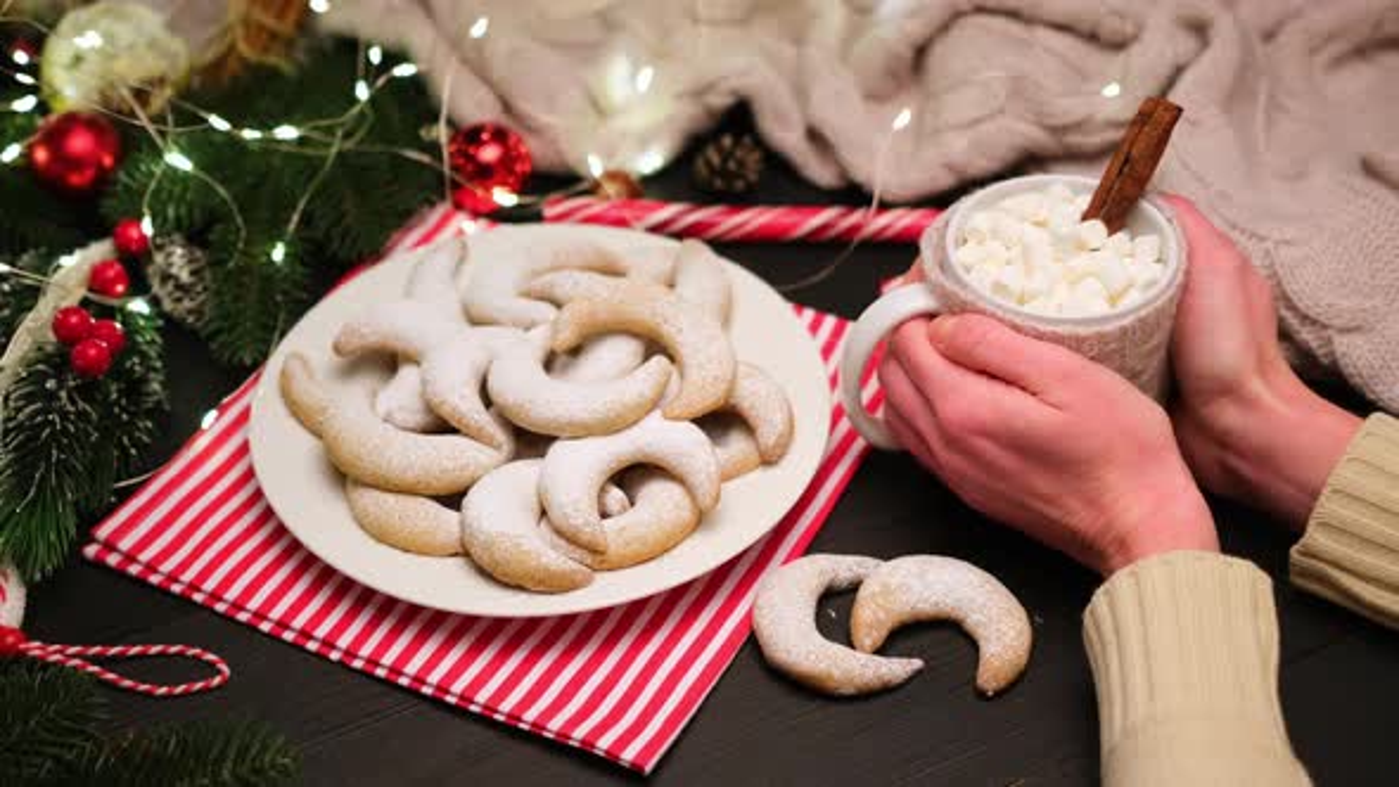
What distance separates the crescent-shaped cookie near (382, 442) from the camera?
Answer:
85 cm
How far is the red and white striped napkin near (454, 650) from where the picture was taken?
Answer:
85 cm
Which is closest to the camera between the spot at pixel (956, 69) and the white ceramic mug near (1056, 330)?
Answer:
the white ceramic mug near (1056, 330)
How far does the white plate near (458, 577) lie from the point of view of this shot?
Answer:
83 cm
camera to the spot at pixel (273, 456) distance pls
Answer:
88 cm
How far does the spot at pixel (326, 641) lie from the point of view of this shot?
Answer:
85 cm
